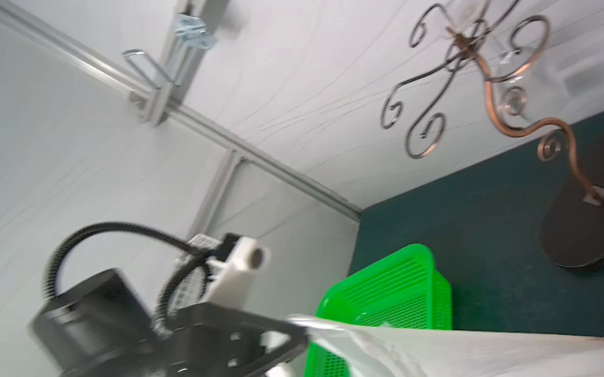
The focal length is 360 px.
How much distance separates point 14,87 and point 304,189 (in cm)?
58.9

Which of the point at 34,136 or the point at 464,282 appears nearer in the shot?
the point at 464,282

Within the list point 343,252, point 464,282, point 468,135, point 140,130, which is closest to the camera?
point 464,282

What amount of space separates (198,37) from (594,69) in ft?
2.05

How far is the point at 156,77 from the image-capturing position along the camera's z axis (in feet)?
2.67

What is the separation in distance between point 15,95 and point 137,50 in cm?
22.9

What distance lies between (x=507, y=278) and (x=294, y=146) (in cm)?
57.7

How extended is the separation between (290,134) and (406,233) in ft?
1.16

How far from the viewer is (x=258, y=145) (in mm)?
983

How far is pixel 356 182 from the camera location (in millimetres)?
974

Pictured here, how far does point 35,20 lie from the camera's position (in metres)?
0.88

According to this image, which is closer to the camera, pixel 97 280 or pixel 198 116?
pixel 97 280

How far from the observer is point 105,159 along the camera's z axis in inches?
34.20

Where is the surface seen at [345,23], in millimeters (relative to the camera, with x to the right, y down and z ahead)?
(76, -243, 601)

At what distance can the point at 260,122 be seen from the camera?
2.951ft

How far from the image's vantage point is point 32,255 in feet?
2.56

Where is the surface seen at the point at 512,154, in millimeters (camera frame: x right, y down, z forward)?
(421, -68, 661)

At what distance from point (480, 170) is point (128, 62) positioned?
766 mm

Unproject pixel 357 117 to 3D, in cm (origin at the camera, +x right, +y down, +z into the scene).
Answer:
(12.3, -13.8, 76.8)

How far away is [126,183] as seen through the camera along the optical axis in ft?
2.86

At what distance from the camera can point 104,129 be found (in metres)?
0.89

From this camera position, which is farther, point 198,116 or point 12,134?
point 198,116

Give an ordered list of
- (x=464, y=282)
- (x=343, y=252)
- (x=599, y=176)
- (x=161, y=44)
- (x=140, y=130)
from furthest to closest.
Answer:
(x=343, y=252) > (x=140, y=130) > (x=161, y=44) > (x=464, y=282) > (x=599, y=176)
